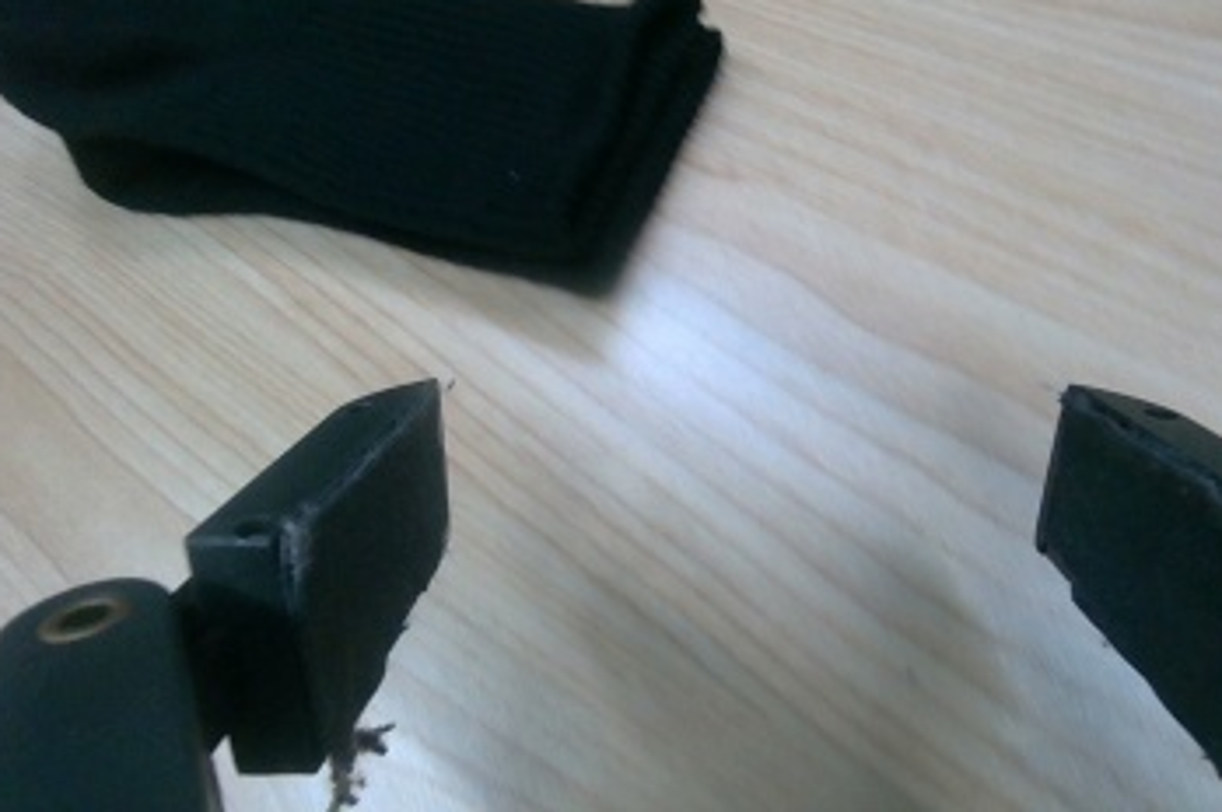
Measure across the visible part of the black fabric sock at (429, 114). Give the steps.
Physical size ≈ 16.1 cm
Edges: (3, 96), (689, 126)
Size in pixels = √((689 - 3)² + (126 - 96)²) = 687 px
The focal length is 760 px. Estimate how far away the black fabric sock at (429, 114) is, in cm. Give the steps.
Depth = focal length · physical size / size in pixels = 760 · 16.1 / 687 = 17.8 cm
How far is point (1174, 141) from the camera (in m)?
0.155
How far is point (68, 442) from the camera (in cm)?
14.9
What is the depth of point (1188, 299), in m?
0.139
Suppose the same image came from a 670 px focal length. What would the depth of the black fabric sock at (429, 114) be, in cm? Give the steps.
Depth = focal length · physical size / size in pixels = 670 · 16.1 / 687 = 15.7 cm
